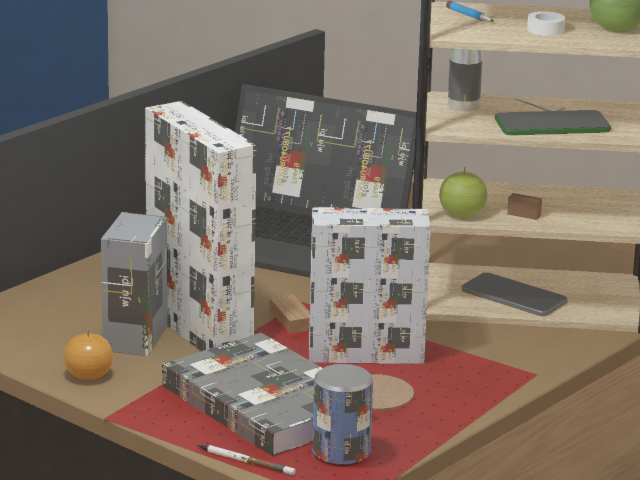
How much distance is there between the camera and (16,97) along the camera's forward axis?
504.5 centimetres

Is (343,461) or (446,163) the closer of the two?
(343,461)

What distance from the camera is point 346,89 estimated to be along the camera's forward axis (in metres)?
5.80

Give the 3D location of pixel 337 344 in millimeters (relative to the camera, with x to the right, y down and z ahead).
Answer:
(24, 143, 3094)

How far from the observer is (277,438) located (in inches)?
112.39

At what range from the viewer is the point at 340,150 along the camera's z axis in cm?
354.4

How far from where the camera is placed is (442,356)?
3133 millimetres

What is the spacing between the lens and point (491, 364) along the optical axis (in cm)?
311.3

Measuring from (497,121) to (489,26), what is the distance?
0.14m

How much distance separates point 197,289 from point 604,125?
2.013 ft

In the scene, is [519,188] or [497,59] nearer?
[519,188]

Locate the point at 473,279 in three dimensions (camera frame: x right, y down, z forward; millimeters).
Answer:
(227, 58, 3333)

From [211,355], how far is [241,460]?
0.24m

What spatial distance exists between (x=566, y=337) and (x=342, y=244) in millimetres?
383

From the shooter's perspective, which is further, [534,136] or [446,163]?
[446,163]

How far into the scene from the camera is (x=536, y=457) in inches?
182.63

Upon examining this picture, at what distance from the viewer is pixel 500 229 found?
10.431 ft
